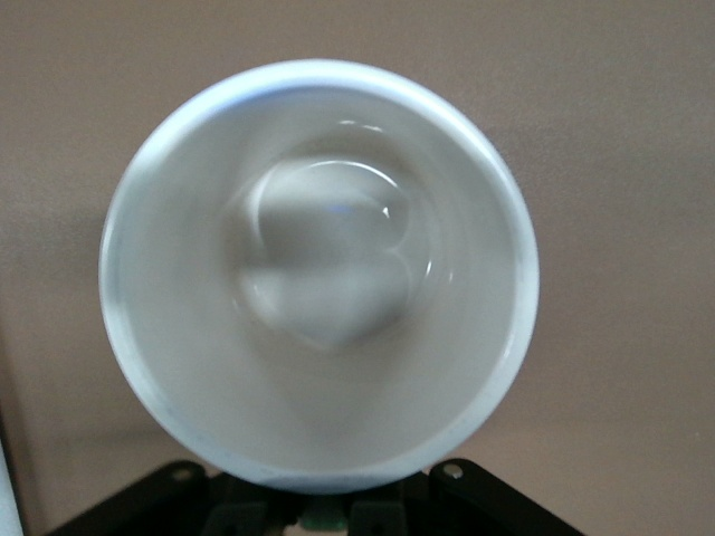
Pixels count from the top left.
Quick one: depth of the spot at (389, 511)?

Around 9.0 centimetres

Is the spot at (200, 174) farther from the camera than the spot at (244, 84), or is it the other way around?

The spot at (200, 174)

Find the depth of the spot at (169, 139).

Around 9.6 centimetres

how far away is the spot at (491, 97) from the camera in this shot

Around 16.4 centimetres

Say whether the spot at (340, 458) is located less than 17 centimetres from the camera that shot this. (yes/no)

Yes

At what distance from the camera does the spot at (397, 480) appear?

Around 10.6 centimetres

